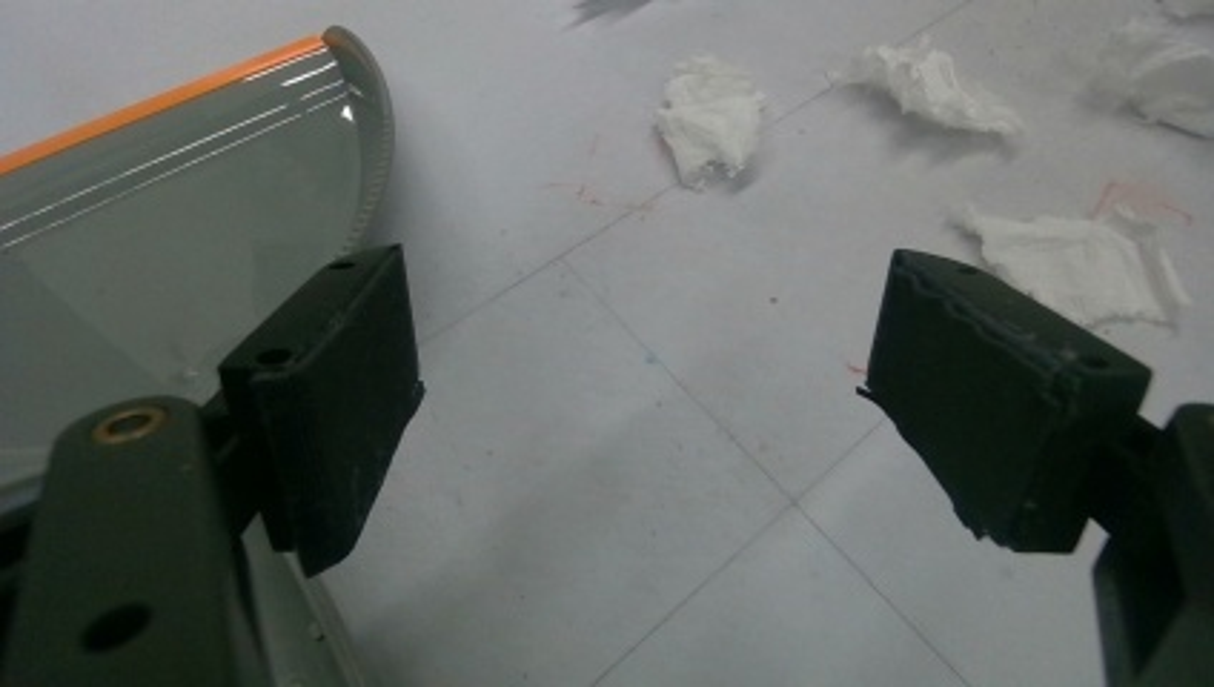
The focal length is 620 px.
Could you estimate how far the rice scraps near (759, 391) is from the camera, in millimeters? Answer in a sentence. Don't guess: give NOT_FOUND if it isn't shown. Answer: NOT_FOUND
